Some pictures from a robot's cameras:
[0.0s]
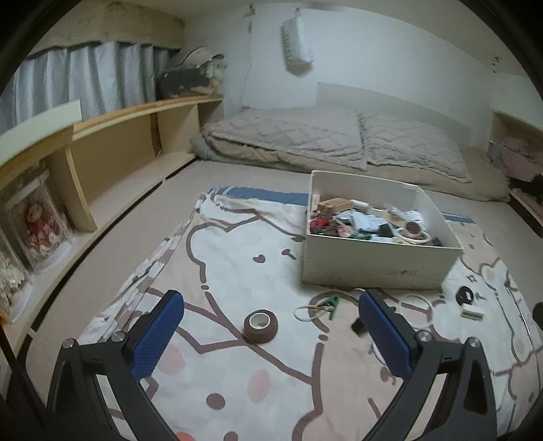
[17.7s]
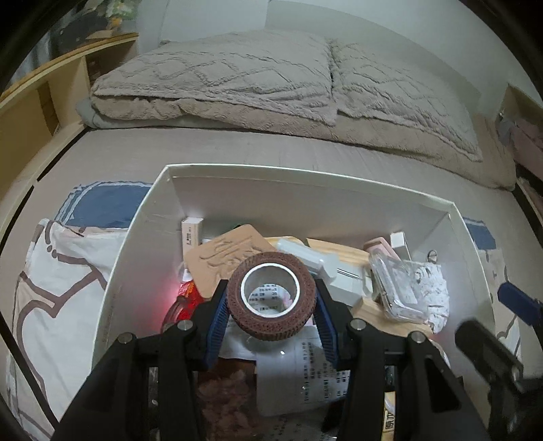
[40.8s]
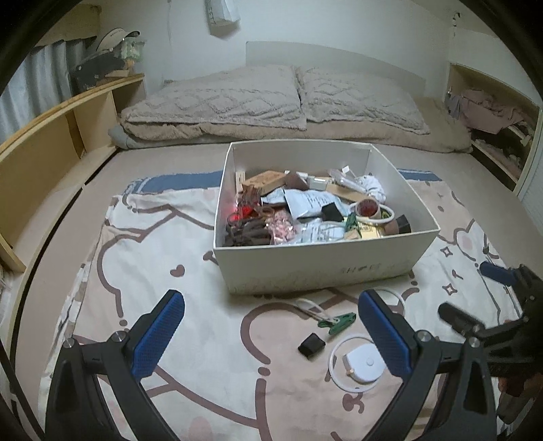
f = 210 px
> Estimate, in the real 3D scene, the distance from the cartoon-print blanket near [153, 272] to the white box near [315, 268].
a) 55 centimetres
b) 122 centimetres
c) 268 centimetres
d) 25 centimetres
d)
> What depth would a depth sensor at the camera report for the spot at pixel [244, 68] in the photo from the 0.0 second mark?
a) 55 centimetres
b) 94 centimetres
b)
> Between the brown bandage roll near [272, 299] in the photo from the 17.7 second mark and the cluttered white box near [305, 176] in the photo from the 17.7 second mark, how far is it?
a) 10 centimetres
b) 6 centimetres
a)
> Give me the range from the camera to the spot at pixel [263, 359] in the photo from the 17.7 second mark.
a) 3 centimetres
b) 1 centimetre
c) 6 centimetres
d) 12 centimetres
d)
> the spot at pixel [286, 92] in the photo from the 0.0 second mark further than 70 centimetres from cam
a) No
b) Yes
b)
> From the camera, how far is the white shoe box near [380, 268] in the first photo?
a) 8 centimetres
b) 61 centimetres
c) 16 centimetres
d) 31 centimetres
d)
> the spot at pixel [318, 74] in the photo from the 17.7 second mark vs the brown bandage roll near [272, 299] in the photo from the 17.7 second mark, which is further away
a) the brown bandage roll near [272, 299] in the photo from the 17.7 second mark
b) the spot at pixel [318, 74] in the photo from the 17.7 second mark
b)
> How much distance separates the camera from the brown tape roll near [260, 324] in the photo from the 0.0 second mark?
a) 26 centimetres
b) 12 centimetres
a)
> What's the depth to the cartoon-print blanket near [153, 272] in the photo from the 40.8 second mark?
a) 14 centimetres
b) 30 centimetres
b)
